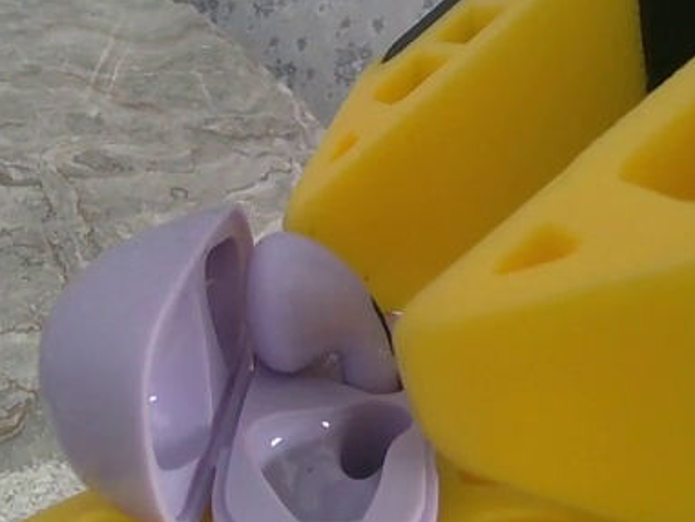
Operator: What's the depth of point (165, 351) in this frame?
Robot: Somewhere near 65 mm.
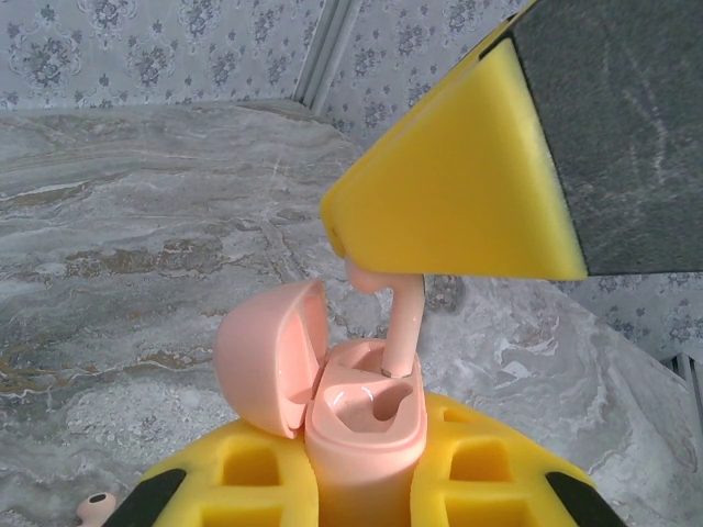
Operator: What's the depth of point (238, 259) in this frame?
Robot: Somewhere near 379 mm.
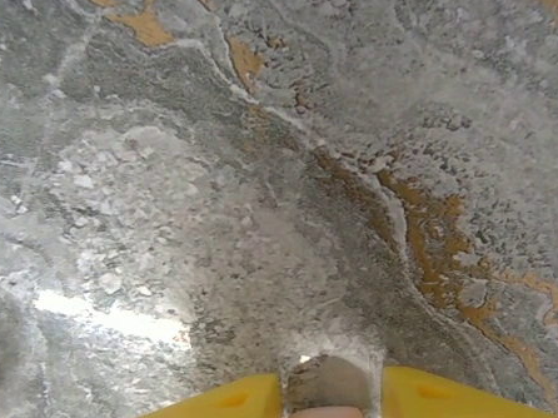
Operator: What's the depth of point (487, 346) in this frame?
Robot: Somewhere near 87 mm.
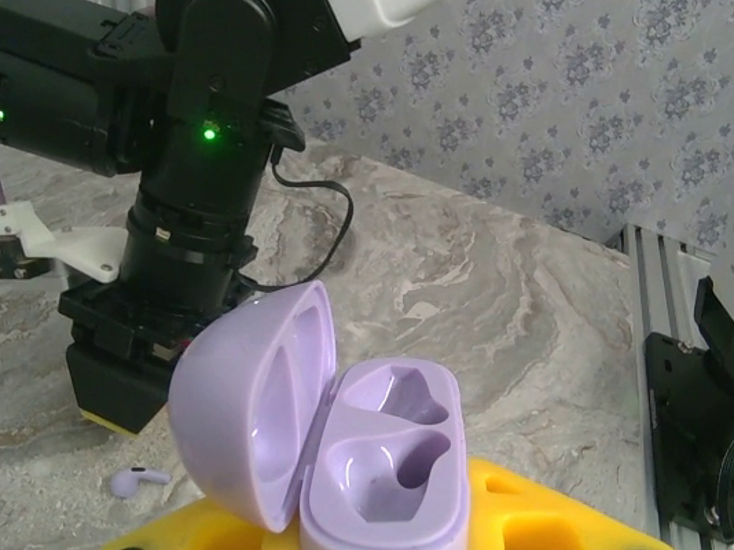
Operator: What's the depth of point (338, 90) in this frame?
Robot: Somewhere near 723 mm.
